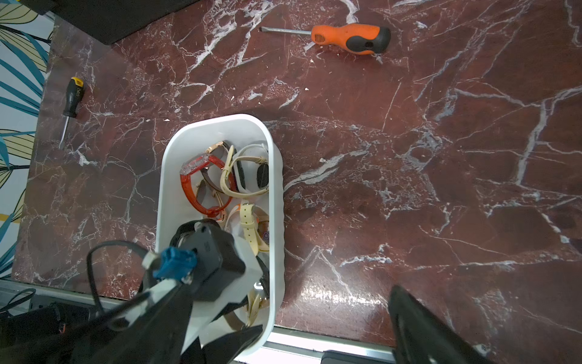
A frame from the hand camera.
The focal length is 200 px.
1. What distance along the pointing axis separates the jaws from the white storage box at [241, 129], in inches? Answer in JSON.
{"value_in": 7.8}
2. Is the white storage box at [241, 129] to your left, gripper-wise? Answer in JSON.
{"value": true}
